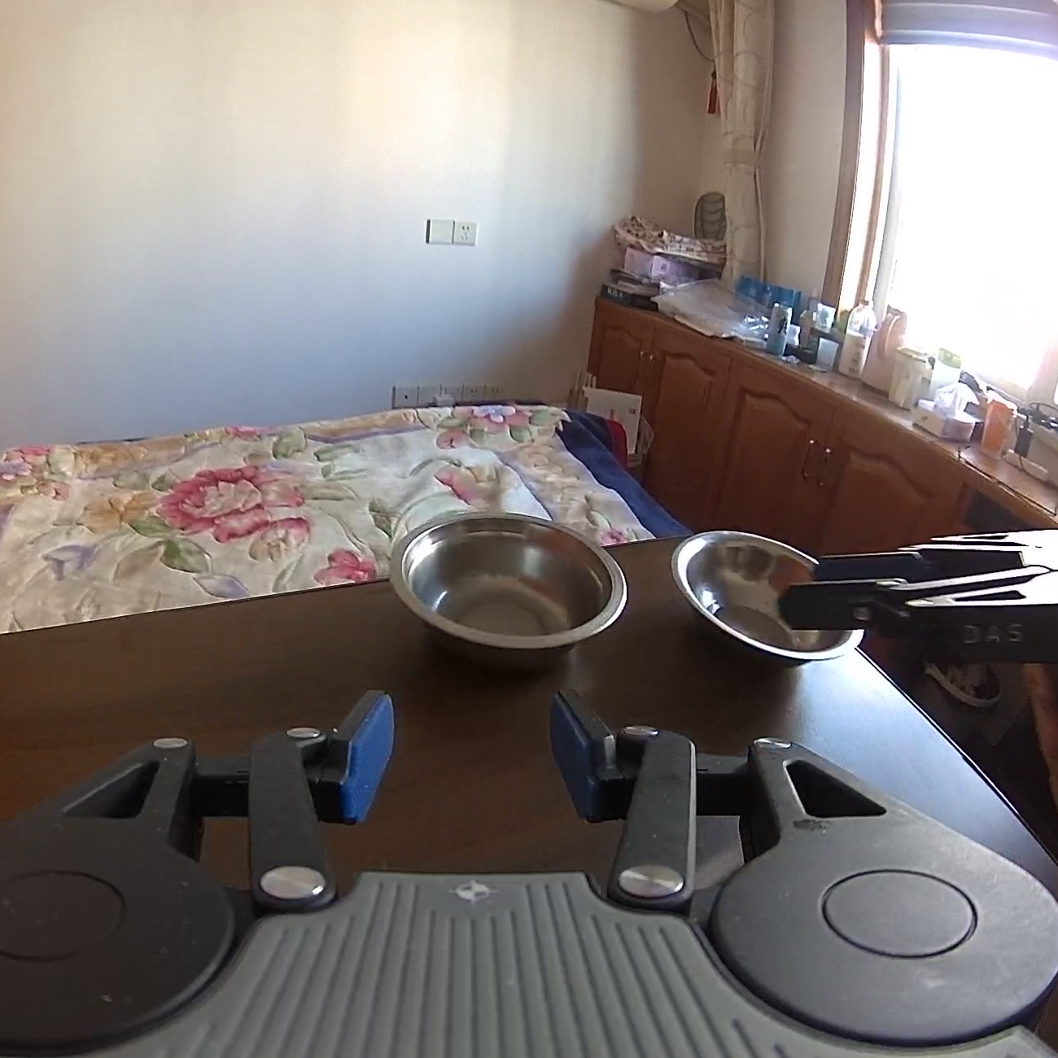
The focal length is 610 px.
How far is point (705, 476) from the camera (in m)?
1.75
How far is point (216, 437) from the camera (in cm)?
123.9
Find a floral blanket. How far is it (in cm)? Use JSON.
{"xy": [61, 534], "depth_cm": 85.6}
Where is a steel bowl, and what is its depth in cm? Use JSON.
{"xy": [504, 589], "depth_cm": 37.9}
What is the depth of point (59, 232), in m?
1.36
